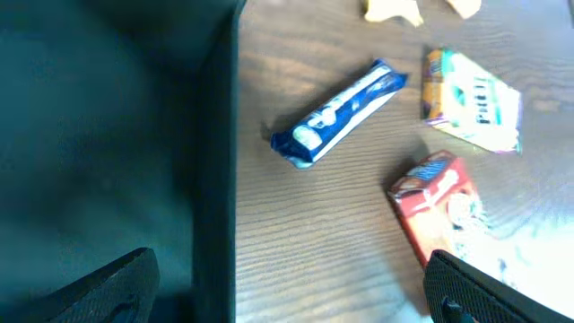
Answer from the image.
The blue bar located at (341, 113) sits 0.22 metres from the camera.
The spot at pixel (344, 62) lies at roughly 0.27 metres from the camera.
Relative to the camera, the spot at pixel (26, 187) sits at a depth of 0.14 metres.
